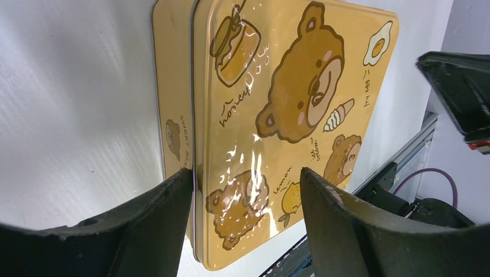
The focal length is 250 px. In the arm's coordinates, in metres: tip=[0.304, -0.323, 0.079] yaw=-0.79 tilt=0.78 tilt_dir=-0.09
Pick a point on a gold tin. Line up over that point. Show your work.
Gold tin: at (273, 64)
Going straight down, the gripper lands at: (242, 168)
Gap right in the image ≈ 0.018 m
Gap up in the image ≈ 0.059 m
Image right, in the arm's axes = (cos(yaw), sin(yaw)) = (cos(-0.79), sin(-0.79)) = (0.704, -0.710)
Image up, in the arm's axes = (-sin(yaw), cos(yaw)) = (0.710, 0.704)
Move = gap right × image right + gap up × image up = 0.018 × (0.704, -0.710) + 0.059 × (0.710, 0.704) = (0.055, 0.029) m
Goal = tip + move = (0.304, -0.323) + (0.055, 0.029) = (0.359, -0.294) m
Distance to move = √(0.055² + 0.029²) = 0.062 m
Lined up to begin with (within 0.02 m)? 0.062 ≥ 0.02, so no
